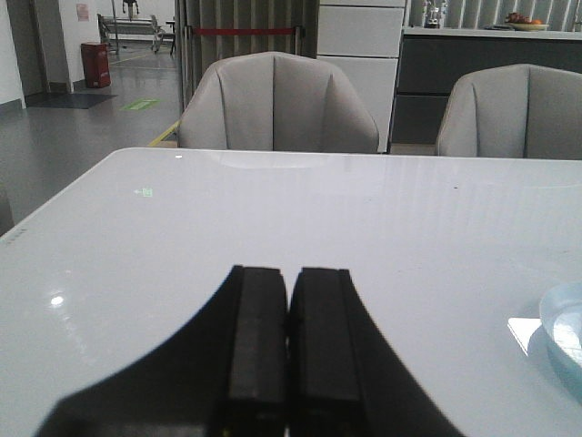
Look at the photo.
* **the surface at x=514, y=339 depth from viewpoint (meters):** 0.391
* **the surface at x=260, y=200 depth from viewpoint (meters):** 0.663
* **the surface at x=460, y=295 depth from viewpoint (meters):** 0.451
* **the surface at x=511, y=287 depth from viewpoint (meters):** 0.467
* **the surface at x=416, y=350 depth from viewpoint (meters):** 0.376
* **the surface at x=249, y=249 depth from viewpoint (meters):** 0.525
